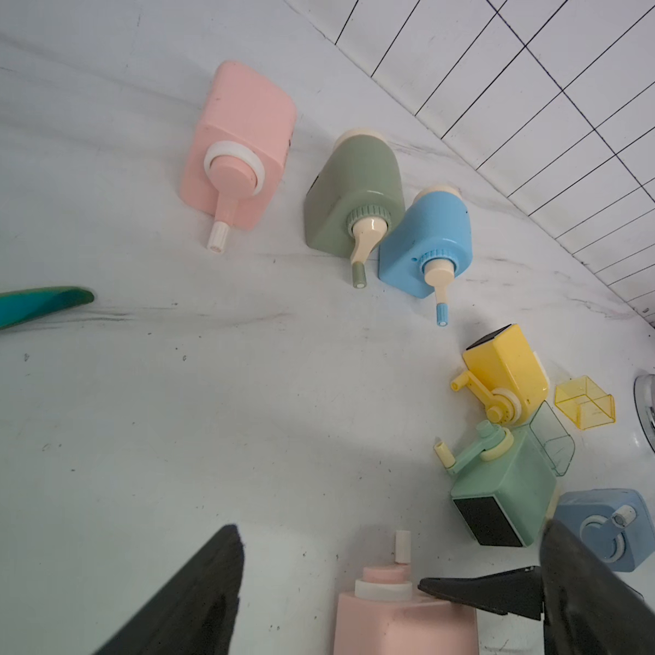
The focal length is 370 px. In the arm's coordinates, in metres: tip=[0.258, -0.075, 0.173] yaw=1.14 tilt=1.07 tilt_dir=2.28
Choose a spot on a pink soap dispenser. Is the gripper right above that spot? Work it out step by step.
Pink soap dispenser: pixel (402, 623)
Going straight down, the gripper lands at: (209, 529)
Offset right in the picture ≈ 0.094 m
Offset up in the picture ≈ -0.042 m
Picture right, in the arm's axes = (cos(yaw), sin(yaw)) = (cos(1.14), sin(1.14)) = (0.418, 0.909)
Picture up, in the arm's axes = (-sin(yaw), cos(yaw)) = (-0.909, 0.418)
Move = offset right · picture right + offset up · picture up = 0.094 · (0.418, 0.909) + (-0.042) · (-0.909, 0.418) = (0.077, 0.068) m
Goal = tip + move = (0.258, -0.075) + (0.077, 0.068) = (0.335, -0.007) m
Length of the move = √(0.077² + 0.068²) = 0.103 m
Lined up (within 0.02 m)? 0.103 ≥ 0.02, so no
